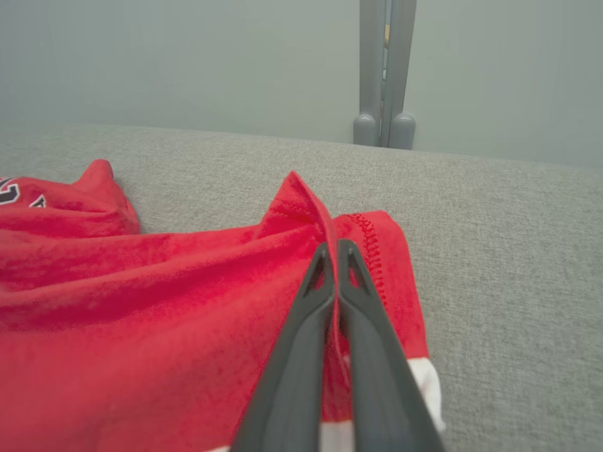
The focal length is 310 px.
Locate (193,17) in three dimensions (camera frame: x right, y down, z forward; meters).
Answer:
(-0.166, -0.323, 0.482)

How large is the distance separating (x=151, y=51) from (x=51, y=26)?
0.649 ft

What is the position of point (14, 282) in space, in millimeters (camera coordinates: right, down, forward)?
(-124, 25, 138)

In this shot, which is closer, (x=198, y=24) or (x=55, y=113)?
(x=198, y=24)

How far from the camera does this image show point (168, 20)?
1.627 feet

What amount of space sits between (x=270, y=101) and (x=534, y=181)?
0.455m

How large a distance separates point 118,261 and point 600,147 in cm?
64.5

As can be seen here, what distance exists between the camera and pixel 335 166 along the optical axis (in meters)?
0.229

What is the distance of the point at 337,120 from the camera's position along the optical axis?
54.5cm

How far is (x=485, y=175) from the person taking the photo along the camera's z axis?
0.678 feet

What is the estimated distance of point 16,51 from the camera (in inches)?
24.16

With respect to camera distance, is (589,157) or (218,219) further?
(589,157)

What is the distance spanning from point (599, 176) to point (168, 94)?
0.650 meters

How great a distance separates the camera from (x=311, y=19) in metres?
0.438

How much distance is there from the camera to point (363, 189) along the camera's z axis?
203 mm

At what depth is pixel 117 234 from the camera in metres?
0.163

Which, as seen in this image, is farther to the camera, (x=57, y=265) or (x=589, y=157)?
(x=589, y=157)
